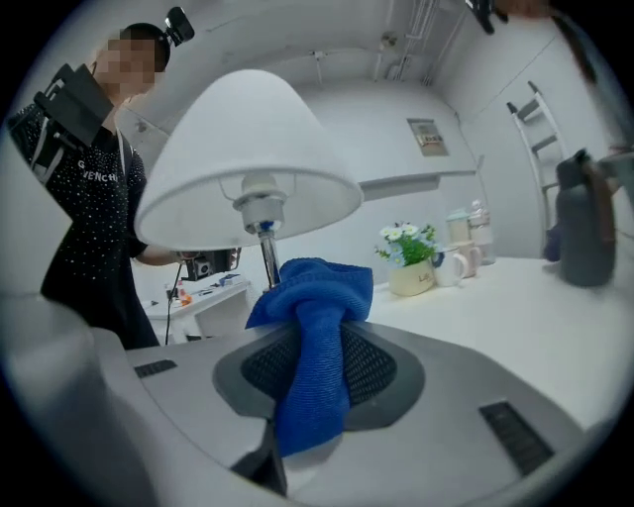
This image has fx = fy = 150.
**i need the depth for point column 390, row 296**
37.0 centimeters

**i need the depth for point column 401, row 274**
35.2 centimeters

**i need the depth for point column 381, row 176**
135.7 centimeters

**i need the depth for point column 224, row 263**
28.4 centimeters

**i need the depth for point column 432, row 167**
131.1 centimeters

**i need the depth for point column 425, row 136**
131.4 centimeters

**How much distance separates the camera from point column 396, row 291?**
36.8 centimeters

**Length of the straight line joining point column 432, row 167 and point column 224, row 263?**
201.2 centimeters

